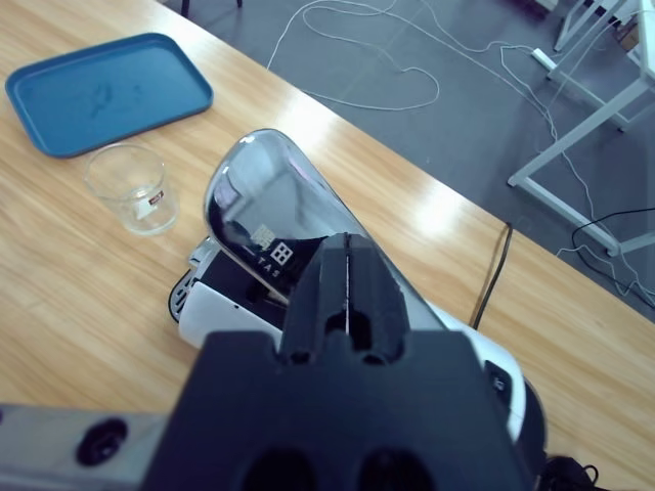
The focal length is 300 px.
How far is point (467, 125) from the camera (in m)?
1.748
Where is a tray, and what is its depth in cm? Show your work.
Position in the image: (78, 101)
Endpoints: (22, 120), (191, 61)
Size in pixels = √((191 - 22)² + (120 - 61)²) = 179 px
Actual size ≈ 23.9 cm
Distance from the camera = focal length · actual size / size in pixels = 300 · 23.9 / 179 = 40.1 cm
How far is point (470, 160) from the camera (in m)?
1.646
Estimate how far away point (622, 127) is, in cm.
220.7
